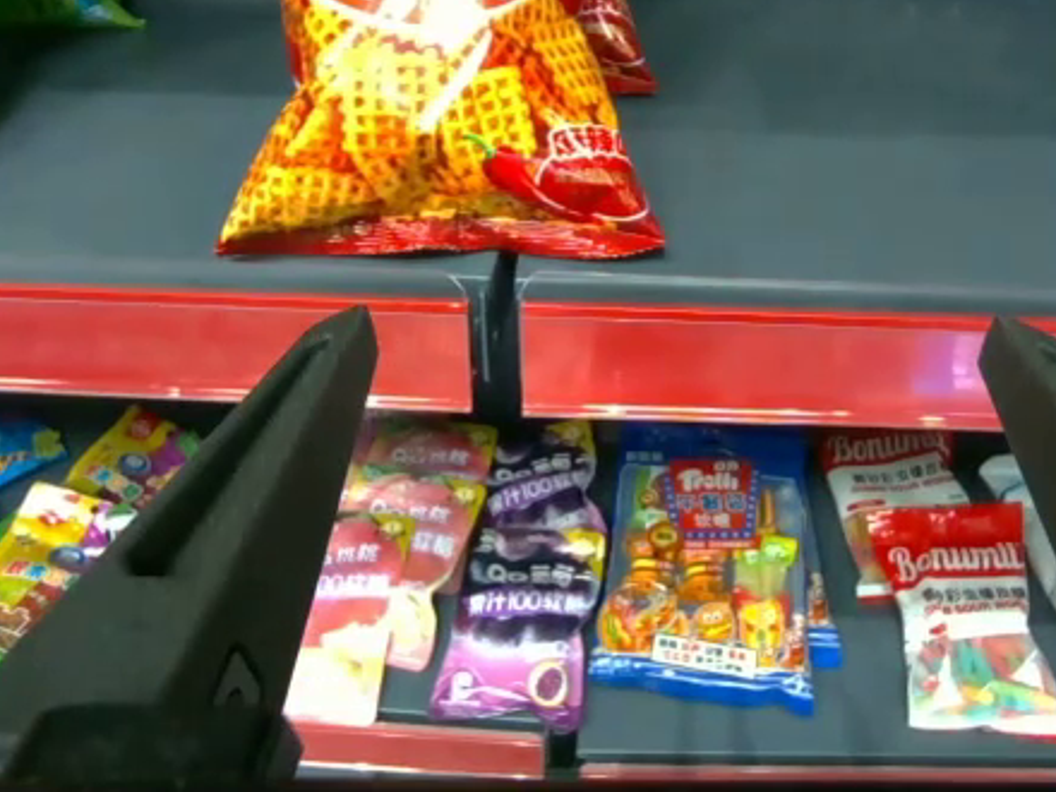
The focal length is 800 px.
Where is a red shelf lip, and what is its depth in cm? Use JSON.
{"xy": [90, 339], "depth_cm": 27.7}
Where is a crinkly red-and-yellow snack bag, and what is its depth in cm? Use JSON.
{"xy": [442, 145], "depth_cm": 24.9}
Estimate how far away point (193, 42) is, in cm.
40.9
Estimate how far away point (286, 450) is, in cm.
9.4
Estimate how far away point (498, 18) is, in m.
0.248
